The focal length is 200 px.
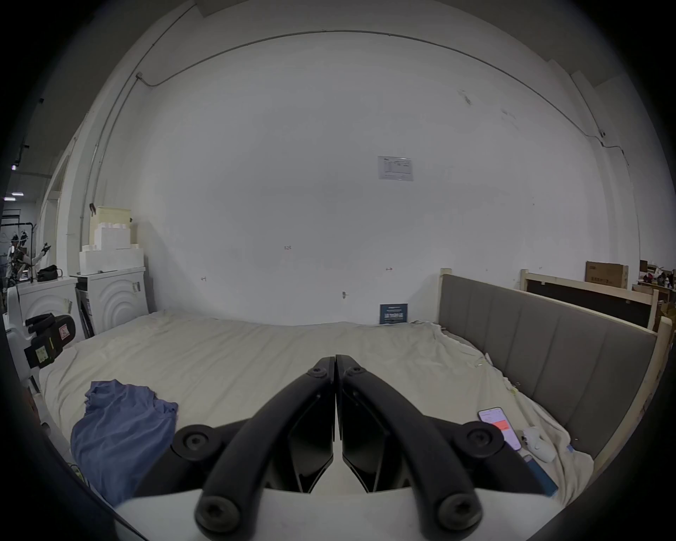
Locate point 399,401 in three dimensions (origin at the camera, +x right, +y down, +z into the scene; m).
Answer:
(0.023, 0.049, 0.062)

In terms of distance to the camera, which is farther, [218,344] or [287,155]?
[287,155]

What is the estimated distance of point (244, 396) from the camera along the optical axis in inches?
18.92

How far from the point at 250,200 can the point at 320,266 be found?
24.16 inches

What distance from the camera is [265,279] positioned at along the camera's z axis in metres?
1.181

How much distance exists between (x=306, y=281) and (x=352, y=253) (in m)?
0.317

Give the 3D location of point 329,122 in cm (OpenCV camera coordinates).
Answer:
(-6.1, -97.6, 108.2)

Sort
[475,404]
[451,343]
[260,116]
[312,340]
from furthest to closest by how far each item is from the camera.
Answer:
[260,116], [312,340], [451,343], [475,404]

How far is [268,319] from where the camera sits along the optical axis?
1.201m

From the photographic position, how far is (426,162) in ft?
3.620

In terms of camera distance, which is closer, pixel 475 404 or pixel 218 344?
pixel 475 404

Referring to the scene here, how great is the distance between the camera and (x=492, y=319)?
1.930 ft

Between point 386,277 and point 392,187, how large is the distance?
55.5cm

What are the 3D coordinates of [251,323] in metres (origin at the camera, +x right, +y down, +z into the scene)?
(-0.532, 0.317, 1.124)

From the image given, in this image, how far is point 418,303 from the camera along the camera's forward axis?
1.184 m

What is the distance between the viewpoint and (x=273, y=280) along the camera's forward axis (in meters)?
1.182

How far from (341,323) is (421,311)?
0.515m

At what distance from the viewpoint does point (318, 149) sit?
1.103 meters

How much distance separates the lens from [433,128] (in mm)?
1074

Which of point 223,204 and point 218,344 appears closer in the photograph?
point 218,344

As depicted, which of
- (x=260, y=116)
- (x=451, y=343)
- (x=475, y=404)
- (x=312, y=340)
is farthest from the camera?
(x=260, y=116)

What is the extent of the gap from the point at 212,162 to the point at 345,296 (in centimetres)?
131.9

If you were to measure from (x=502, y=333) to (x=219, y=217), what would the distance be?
160.2 cm
